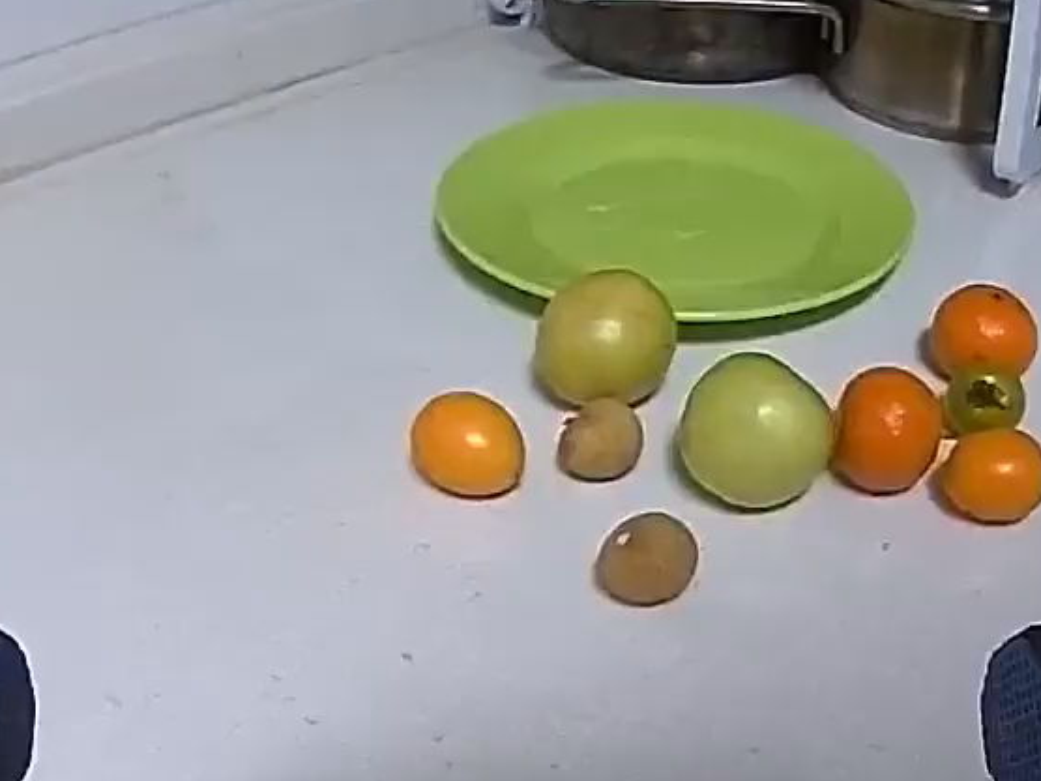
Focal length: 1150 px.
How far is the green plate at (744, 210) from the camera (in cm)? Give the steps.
Actual size ≈ 22.1 cm
Edges: (440, 180), (909, 239)
Size in pixels = √((909 − 440)² + (239 − 180)²) = 473 px
Depth = focal length × actual size / size in pixels = 1150 × 22.1 / 473 = 53.7 cm
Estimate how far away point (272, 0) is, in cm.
71.7
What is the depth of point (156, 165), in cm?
63.0
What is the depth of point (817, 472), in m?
0.37
